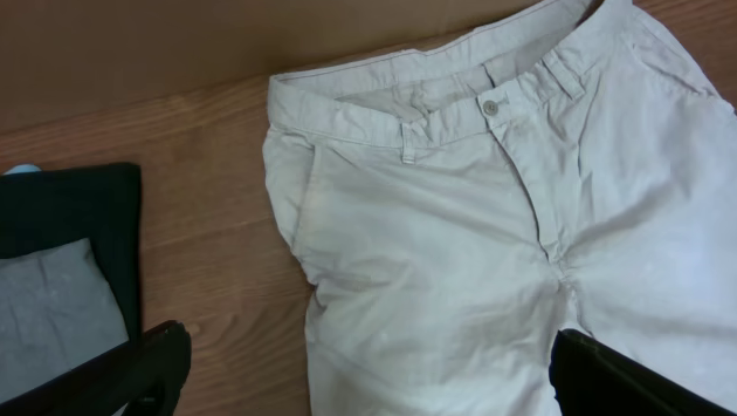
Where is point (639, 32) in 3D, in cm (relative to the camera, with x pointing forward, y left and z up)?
(41.9, -30.4, 19.7)

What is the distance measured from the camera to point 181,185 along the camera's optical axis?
16.29 inches

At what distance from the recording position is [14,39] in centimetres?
29.7

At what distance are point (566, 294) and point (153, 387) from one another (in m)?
0.395

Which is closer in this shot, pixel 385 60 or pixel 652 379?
pixel 652 379

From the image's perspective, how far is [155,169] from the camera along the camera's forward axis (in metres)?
0.417

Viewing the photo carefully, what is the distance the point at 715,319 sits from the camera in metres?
0.376

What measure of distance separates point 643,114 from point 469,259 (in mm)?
257

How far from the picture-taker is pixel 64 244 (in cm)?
37.0

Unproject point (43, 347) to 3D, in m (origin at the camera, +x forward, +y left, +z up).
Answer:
(0.341, 0.291, -0.125)

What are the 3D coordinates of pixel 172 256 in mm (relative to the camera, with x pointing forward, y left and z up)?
(400, 206, -50)

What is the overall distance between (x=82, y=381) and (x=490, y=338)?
0.372 m

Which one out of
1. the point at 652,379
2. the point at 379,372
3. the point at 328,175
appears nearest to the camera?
the point at 652,379

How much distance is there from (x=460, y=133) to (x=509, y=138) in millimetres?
54

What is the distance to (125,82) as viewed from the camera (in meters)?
0.386

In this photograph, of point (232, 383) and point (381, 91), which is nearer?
point (232, 383)

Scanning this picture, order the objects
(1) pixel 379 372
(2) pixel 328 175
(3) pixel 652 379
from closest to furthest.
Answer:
1. (3) pixel 652 379
2. (1) pixel 379 372
3. (2) pixel 328 175

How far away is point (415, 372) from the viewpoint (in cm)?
37.5

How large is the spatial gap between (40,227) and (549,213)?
0.518 m

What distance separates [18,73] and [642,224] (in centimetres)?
61.6

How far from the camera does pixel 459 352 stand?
37.7 centimetres

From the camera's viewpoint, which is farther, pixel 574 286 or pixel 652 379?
pixel 574 286

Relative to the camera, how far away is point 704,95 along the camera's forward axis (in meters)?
0.409
